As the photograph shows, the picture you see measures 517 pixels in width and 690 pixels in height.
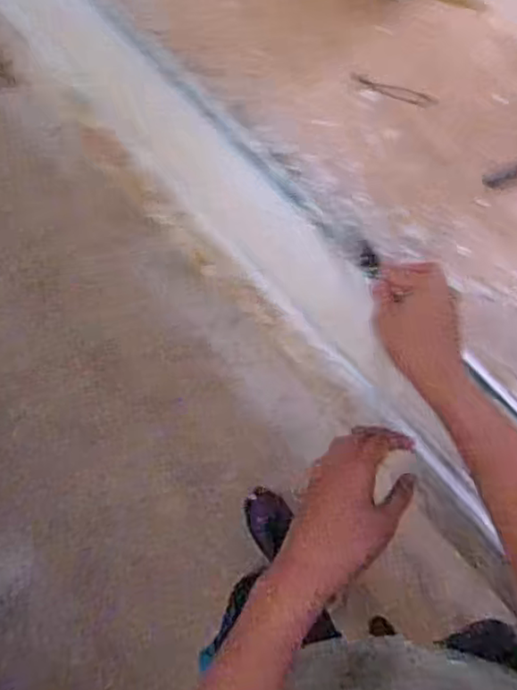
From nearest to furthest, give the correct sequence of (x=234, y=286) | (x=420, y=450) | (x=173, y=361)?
(x=420, y=450) → (x=234, y=286) → (x=173, y=361)

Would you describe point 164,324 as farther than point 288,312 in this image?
Yes

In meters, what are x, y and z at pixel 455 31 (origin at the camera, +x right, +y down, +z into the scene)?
(0.267, -0.422, 0.746)

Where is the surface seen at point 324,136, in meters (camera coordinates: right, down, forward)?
(0.083, -0.266, 0.743)

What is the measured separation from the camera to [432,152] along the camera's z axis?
0.734 metres

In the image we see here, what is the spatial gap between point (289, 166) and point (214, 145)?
0.101 metres

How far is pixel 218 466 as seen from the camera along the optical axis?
158.8 centimetres

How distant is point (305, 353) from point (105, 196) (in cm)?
113.2

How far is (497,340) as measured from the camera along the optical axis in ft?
2.254

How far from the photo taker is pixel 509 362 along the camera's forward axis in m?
0.683

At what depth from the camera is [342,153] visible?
73.6 cm

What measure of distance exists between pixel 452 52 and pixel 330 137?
8.24 inches

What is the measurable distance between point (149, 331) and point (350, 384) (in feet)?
3.457

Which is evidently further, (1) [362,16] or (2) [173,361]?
(2) [173,361]

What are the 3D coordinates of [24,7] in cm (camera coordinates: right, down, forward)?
(-30.3, -43.2, 74.5)

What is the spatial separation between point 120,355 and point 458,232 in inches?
44.25

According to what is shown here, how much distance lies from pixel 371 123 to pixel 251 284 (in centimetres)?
26.3

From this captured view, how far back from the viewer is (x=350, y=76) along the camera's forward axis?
2.449 feet

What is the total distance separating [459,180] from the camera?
2.375ft

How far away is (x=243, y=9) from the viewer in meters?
0.787

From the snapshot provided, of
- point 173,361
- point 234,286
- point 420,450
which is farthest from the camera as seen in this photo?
point 173,361

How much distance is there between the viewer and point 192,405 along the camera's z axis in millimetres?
1619
